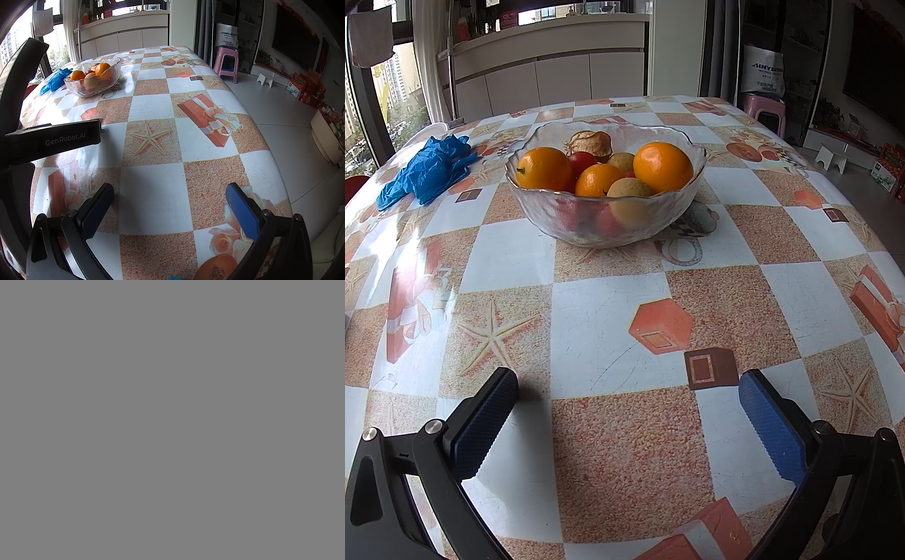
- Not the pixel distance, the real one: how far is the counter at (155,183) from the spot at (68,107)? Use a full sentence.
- The distance of the counter at (155,183) from the spot at (68,107) is about 0.23 m.
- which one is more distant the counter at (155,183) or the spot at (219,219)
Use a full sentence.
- Of the counter at (155,183) and the spot at (219,219), the one sitting further away is the counter at (155,183).
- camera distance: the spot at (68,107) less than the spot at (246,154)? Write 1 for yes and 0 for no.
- 0
